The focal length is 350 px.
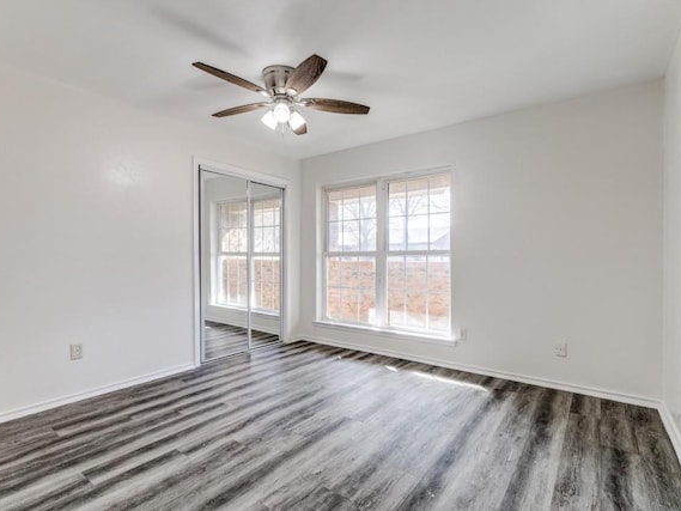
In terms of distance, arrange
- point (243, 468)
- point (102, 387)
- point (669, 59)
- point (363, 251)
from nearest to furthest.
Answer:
point (243, 468) → point (669, 59) → point (102, 387) → point (363, 251)

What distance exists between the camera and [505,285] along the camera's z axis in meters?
3.33

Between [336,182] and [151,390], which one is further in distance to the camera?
[336,182]

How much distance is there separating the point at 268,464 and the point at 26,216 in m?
2.50

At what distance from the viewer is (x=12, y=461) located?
208cm

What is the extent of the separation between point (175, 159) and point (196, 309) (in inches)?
60.3

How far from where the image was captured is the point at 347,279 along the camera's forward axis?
183 inches

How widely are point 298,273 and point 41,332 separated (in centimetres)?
280

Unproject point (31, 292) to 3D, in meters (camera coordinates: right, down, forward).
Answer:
(-2.29, 0.28, 2.70)

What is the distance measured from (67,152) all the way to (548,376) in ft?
14.6

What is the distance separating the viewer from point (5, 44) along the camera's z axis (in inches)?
91.0

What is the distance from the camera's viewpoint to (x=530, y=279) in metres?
3.19

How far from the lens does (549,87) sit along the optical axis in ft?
9.14

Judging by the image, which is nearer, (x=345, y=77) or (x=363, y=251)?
(x=345, y=77)

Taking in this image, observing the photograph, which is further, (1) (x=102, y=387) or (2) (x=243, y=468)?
(1) (x=102, y=387)

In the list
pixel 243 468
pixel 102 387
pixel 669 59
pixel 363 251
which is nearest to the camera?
pixel 243 468

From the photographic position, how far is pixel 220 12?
198 centimetres

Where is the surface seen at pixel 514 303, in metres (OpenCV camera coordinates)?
(1.64, 0.45, 3.28)

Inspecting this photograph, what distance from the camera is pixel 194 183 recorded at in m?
3.71

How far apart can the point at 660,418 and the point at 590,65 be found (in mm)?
2557

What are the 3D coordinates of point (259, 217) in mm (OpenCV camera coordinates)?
(-1051, -497, 4639)

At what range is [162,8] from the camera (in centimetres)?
196

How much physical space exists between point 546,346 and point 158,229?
376 cm
